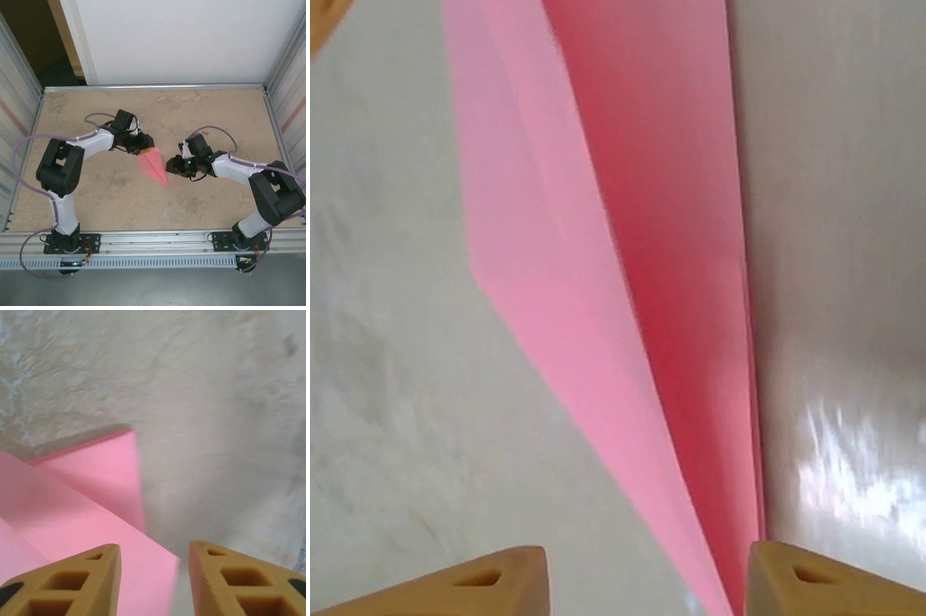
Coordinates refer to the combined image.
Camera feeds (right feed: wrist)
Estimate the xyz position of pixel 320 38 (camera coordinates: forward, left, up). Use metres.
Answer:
(0.144, 0.063, 0.057)

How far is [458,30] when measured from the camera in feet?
0.616

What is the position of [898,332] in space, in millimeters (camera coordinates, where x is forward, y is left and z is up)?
(111, -49, -4)

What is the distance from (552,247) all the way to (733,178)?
0.192 feet

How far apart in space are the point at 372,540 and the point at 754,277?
22.9 cm

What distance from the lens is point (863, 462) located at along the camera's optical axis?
0.391 feet

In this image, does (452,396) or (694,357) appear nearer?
(694,357)

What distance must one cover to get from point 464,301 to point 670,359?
0.083 meters

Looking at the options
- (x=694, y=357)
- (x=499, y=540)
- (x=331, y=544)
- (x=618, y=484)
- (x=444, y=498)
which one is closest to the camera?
(x=694, y=357)

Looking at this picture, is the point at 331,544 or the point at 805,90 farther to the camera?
the point at 331,544

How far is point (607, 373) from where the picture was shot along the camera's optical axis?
6.47 inches

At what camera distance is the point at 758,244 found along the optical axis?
0.129 m

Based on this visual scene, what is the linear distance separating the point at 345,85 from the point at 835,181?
0.191 m

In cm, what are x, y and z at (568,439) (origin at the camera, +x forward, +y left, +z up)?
(17.9, 1.4, -3.6)

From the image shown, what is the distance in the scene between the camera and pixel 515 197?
180mm

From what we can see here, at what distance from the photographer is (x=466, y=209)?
19.7 cm

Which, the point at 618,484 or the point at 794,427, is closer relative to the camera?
the point at 794,427

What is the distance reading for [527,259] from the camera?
0.591 ft

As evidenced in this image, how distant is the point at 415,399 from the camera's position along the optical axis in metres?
0.236

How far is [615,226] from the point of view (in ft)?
0.510

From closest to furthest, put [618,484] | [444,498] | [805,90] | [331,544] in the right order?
[805,90], [618,484], [444,498], [331,544]

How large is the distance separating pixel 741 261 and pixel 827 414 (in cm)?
3.5

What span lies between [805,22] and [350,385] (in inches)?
9.01
